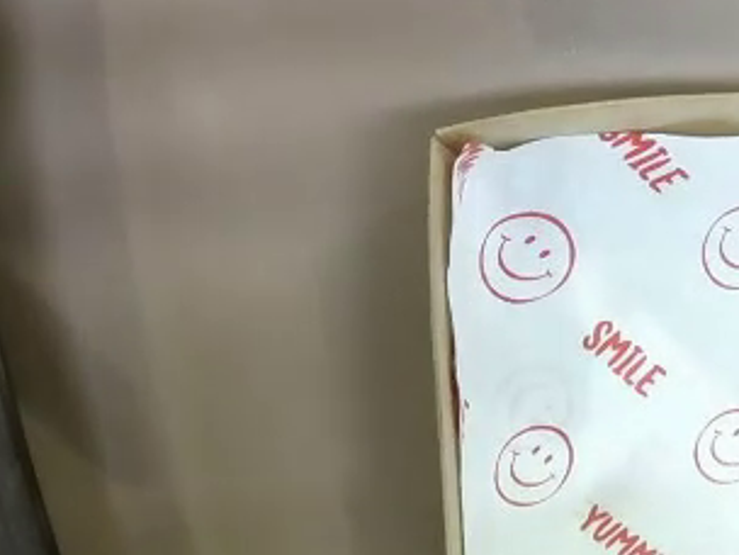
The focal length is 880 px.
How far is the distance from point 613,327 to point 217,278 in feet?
0.258

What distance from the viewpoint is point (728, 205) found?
0.162 metres

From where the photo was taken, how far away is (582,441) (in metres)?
0.177

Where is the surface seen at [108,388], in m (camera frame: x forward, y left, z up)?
(0.176, 0.054, -0.022)

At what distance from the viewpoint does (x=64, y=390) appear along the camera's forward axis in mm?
176

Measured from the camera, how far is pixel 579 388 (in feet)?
0.571

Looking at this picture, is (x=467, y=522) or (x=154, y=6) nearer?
(x=154, y=6)

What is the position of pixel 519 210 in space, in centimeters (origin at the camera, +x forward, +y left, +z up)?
(16.0, -2.7, 1.3)

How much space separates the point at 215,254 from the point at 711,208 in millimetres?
97

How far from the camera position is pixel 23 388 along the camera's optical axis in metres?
0.176

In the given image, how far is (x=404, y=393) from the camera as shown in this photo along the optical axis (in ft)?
0.576

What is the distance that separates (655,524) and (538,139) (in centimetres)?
9.1

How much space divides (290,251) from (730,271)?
8.8 centimetres

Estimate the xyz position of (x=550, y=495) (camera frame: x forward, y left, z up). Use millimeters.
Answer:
(179, -38, -46)

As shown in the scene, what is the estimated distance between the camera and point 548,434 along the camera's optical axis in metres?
0.176

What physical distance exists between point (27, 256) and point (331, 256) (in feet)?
0.204

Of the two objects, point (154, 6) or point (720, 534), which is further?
point (720, 534)

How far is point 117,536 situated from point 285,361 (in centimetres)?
5.7

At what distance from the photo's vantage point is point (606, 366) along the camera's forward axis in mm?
173

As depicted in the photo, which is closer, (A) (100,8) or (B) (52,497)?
(A) (100,8)

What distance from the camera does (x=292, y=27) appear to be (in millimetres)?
160
